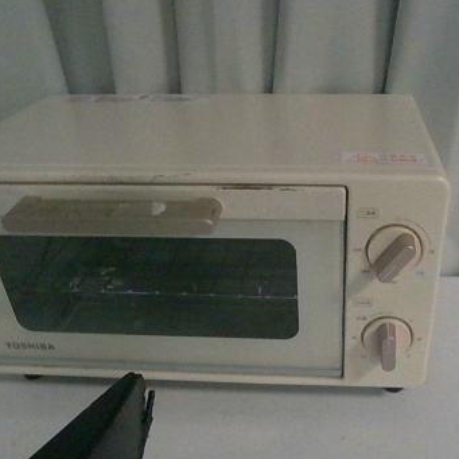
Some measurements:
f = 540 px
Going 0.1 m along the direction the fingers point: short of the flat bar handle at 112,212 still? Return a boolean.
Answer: true
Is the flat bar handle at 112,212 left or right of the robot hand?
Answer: Left for the flat bar handle at 112,212.
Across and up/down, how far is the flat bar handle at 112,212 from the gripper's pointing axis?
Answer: The gripper should go 0.122 m left and 0.072 m down.
